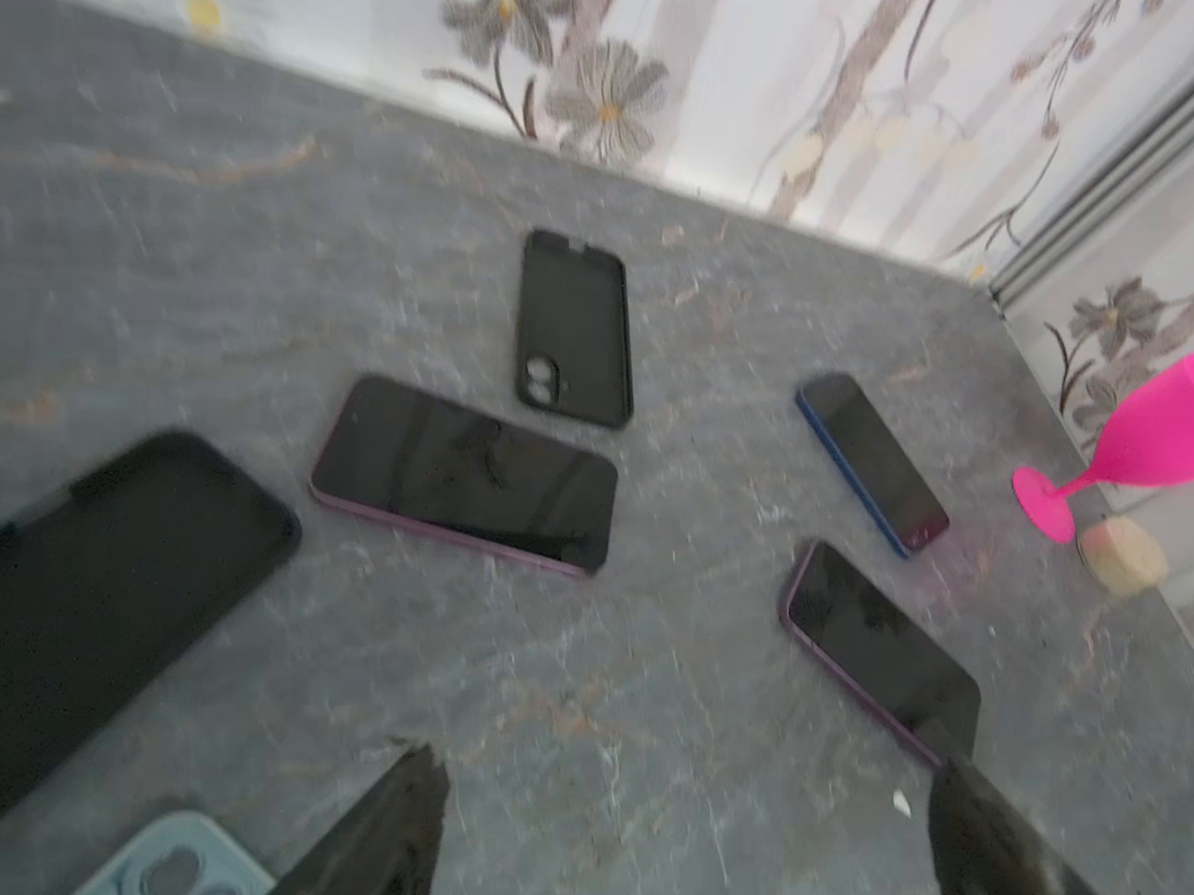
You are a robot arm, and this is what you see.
If x runs from the photo's left edge rightward, is the pink goblet's x minus the phone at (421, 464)'s x negative?
=> no
In a Ken Burns effect going from the phone to the pink goblet, does the view drift right or left?
=> right
If the phone were moved to exactly where the pink goblet is, would it look smaller in the photo?
=> yes
